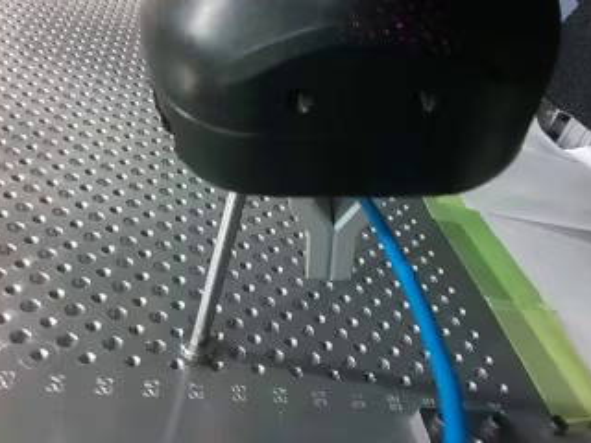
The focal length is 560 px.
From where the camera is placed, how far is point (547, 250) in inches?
18.30

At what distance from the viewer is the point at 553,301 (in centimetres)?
40.0

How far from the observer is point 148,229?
34.1cm

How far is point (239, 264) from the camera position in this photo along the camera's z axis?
1.105ft

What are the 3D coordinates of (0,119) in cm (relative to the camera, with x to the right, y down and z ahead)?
(-20.9, -7.3, 40.0)

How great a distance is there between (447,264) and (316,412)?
0.593 ft

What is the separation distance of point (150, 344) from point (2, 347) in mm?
64

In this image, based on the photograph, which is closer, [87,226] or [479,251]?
[87,226]

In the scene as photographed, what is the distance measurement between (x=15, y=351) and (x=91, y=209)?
0.383 feet

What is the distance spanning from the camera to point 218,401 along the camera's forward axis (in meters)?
0.25

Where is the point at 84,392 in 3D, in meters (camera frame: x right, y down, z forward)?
(-0.090, 0.073, 0.237)

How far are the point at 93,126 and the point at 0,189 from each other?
10.8 cm

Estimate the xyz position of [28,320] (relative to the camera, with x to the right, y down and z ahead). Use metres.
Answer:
(-0.125, 0.046, 0.260)

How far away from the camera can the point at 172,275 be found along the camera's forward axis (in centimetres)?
31.2

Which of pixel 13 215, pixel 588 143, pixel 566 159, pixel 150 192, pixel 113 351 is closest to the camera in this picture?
pixel 113 351

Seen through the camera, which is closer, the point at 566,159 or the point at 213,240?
the point at 213,240

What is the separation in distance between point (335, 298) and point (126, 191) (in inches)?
6.03

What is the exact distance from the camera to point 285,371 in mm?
277

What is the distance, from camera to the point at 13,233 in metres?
0.30

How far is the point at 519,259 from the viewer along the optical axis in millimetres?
437

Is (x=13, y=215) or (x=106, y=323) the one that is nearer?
(x=106, y=323)

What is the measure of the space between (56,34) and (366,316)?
429 millimetres

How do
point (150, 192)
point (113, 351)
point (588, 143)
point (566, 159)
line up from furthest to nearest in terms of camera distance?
1. point (588, 143)
2. point (566, 159)
3. point (150, 192)
4. point (113, 351)
